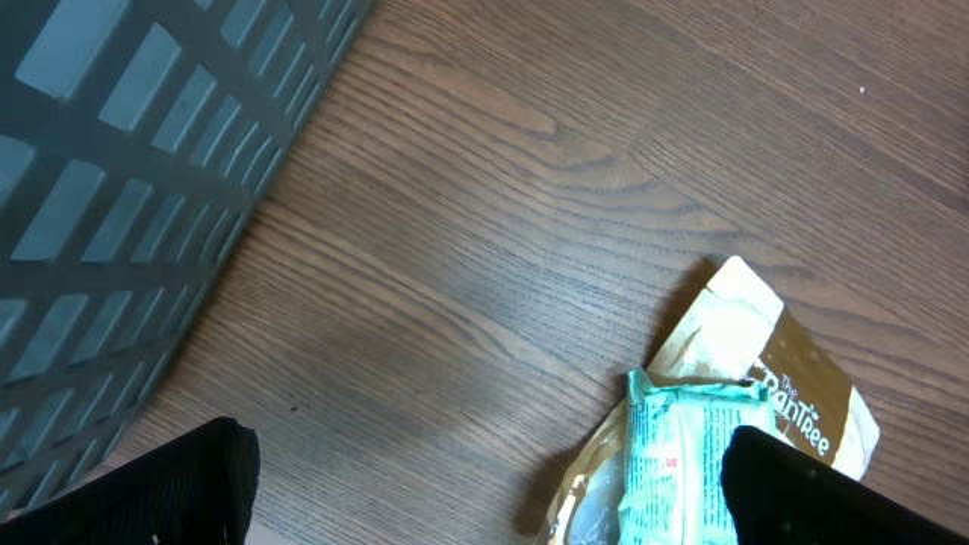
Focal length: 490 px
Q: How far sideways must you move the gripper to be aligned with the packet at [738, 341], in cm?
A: Right: 13.7 cm.
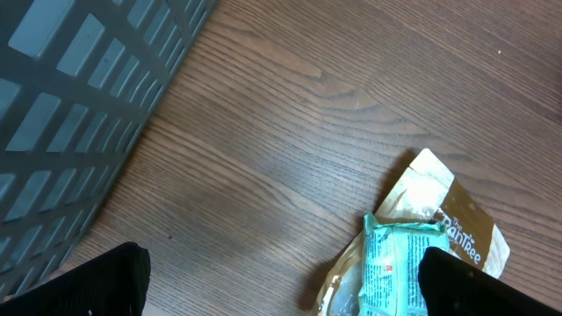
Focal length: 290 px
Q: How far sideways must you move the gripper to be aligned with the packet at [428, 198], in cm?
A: Right: 13.7 cm.
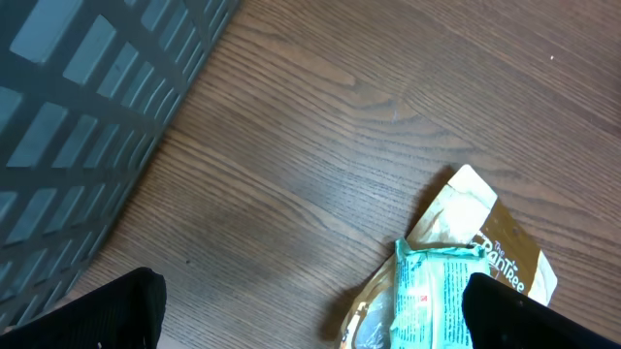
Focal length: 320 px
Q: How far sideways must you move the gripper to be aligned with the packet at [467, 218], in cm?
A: Right: 13.2 cm.
